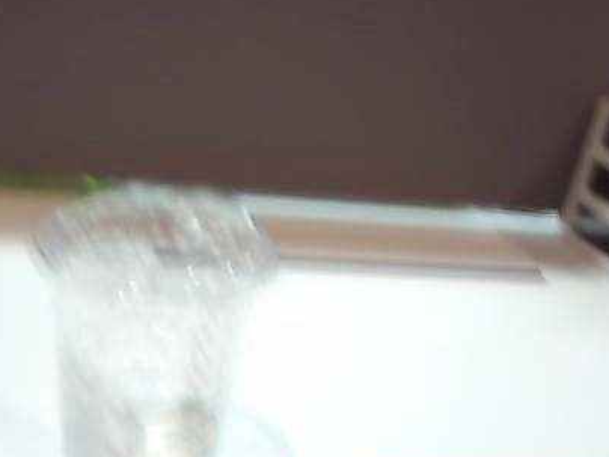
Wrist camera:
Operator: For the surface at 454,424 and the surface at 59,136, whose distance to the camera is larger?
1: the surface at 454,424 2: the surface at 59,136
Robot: 2
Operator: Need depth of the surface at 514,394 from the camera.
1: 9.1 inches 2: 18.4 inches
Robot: 2
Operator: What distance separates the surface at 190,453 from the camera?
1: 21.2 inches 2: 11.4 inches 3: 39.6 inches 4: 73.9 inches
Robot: 2
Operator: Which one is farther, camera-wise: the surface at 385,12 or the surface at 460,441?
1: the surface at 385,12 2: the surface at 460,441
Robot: 1
